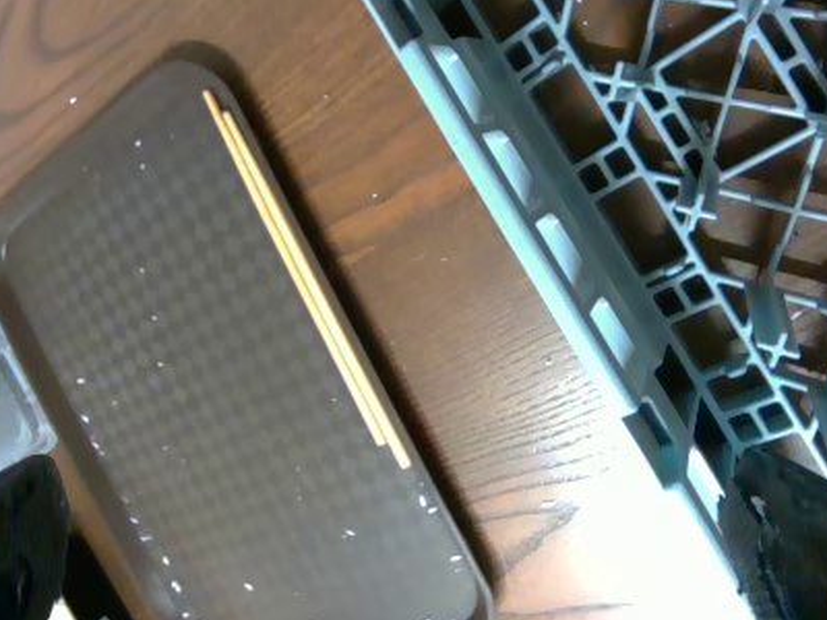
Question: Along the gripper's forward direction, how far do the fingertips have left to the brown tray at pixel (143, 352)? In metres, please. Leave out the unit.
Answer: 0.343

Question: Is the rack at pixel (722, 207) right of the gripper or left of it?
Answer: right

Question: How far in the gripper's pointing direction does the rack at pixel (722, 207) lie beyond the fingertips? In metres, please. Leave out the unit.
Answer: 0.213

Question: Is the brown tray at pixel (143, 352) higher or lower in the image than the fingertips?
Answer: higher

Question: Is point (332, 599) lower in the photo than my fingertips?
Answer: yes

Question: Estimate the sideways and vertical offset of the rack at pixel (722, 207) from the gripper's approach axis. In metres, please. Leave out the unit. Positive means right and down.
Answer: 0.150, 0.030

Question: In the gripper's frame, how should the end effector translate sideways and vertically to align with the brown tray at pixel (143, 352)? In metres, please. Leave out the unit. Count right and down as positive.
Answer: -0.177, 0.188

